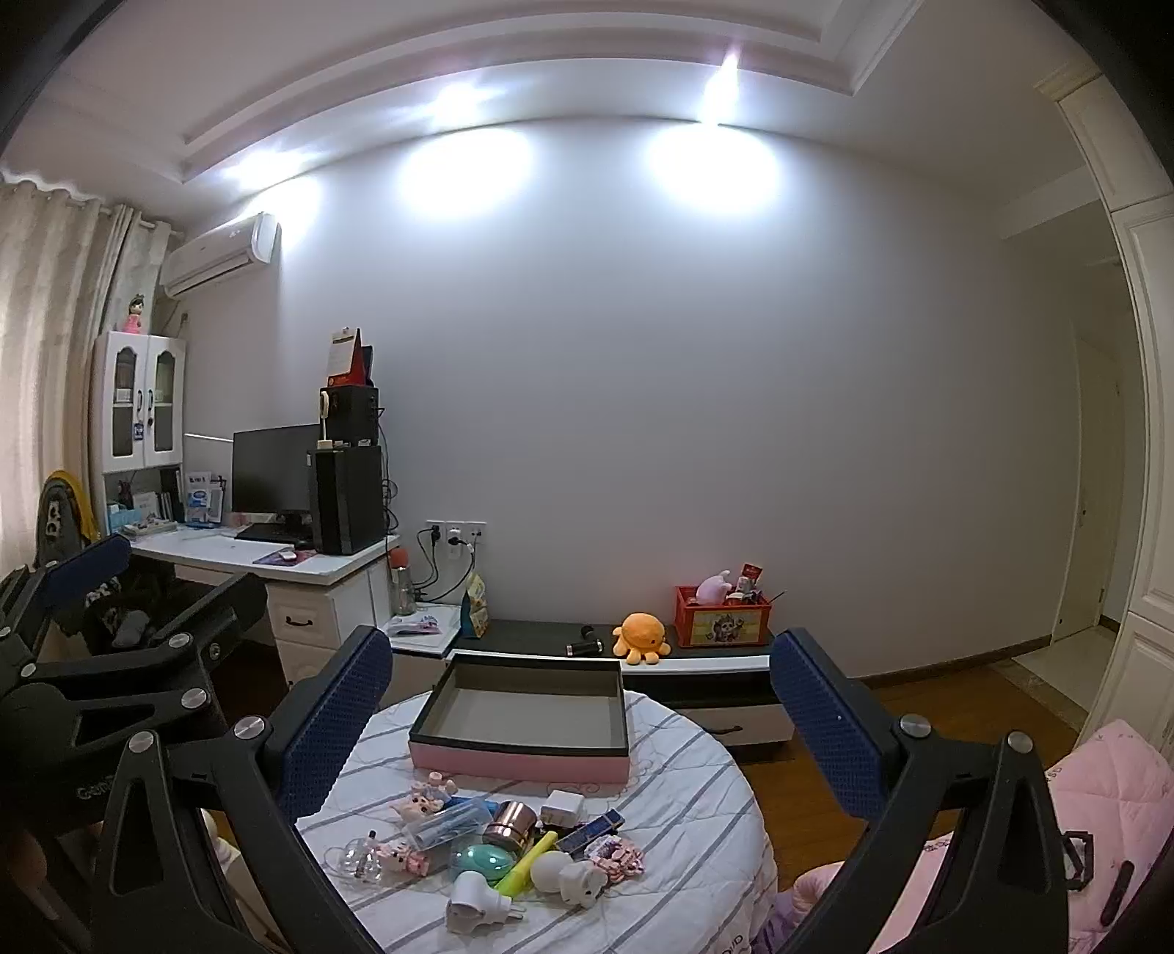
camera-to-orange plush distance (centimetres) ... 141
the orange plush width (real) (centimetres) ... 16
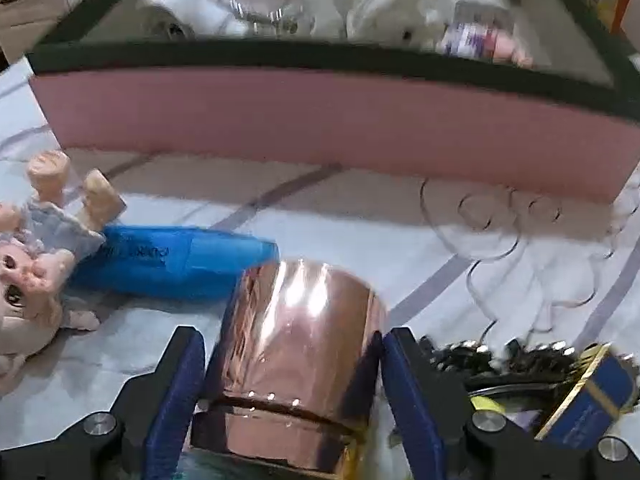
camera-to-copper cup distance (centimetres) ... 9
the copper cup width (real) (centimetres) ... 4
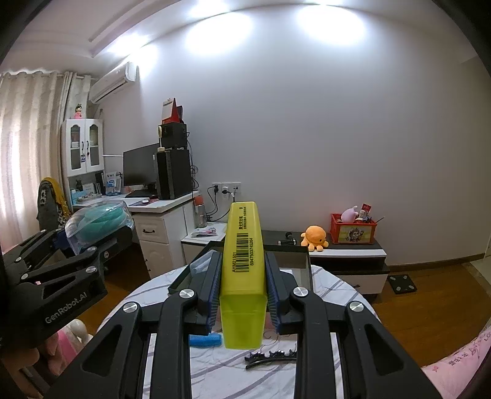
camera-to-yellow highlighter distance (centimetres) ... 9
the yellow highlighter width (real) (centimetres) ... 2
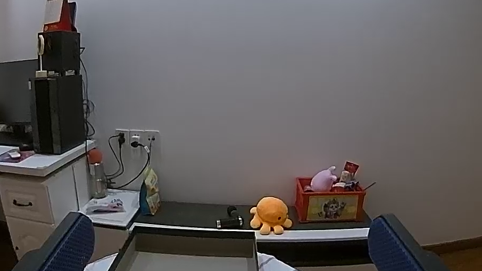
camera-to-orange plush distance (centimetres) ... 142
